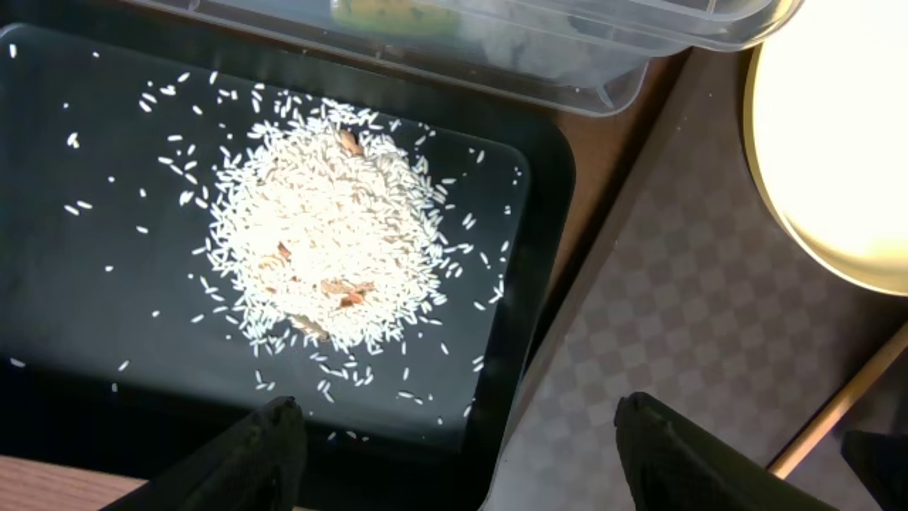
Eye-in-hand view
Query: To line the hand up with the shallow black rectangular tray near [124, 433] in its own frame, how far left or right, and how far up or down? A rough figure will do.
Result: left by 0.16 metres, down by 0.10 metres
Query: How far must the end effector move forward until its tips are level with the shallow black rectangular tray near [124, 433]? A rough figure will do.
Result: about 0.09 metres
